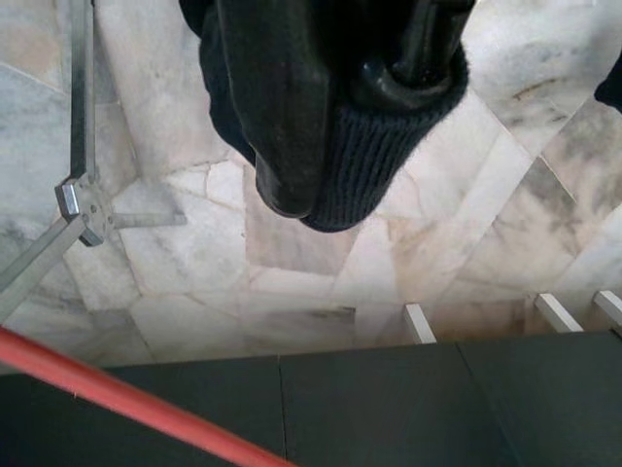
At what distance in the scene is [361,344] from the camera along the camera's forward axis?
3.620ft

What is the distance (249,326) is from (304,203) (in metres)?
0.977

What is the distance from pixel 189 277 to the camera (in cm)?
90.6

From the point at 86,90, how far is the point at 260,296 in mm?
590

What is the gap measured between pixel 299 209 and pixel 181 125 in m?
0.703

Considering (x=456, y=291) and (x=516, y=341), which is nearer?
(x=516, y=341)

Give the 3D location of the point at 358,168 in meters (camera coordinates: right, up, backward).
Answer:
(0.008, 0.012, -0.066)

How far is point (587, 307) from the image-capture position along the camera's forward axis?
44.88 inches

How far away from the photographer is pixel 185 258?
87.6cm

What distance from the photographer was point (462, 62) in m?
0.065

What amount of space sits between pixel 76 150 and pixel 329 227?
0.491m

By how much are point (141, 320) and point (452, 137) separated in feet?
2.727

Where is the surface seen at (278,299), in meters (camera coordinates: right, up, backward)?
(-0.081, -0.146, -0.973)

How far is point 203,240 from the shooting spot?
0.857 m

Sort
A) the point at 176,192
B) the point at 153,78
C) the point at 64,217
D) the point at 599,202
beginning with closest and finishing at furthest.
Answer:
1. the point at 64,217
2. the point at 153,78
3. the point at 176,192
4. the point at 599,202

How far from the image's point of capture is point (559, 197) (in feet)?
2.971

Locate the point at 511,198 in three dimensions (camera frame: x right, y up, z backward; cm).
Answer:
(46.2, 9.6, -89.1)

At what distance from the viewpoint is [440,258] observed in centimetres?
96.2

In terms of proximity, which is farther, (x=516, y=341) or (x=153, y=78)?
(x=516, y=341)

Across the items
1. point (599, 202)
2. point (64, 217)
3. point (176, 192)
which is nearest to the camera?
point (64, 217)

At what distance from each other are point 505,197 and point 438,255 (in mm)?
202

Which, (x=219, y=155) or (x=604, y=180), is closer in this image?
(x=219, y=155)

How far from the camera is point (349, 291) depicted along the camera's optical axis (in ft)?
3.236
